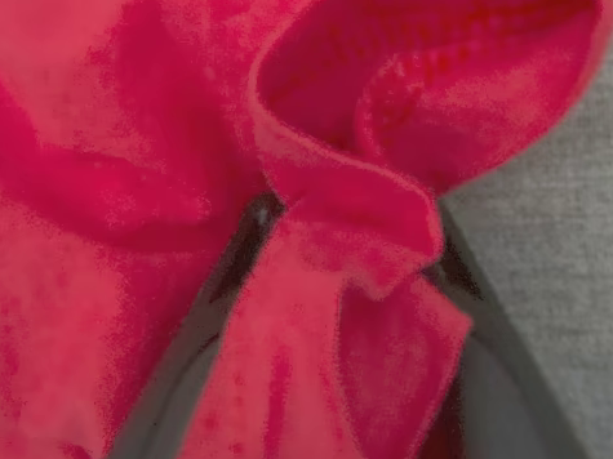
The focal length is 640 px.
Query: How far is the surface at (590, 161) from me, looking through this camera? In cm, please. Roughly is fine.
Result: 9 centimeters, roughly.
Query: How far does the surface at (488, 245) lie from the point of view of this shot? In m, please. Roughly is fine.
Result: Looks like 0.09 meters.
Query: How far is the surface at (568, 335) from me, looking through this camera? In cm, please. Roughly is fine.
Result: About 9 centimeters.
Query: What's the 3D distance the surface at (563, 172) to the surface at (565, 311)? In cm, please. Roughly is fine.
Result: 2 centimeters
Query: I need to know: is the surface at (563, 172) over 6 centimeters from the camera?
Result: Yep
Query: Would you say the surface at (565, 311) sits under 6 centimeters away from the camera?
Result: Nope
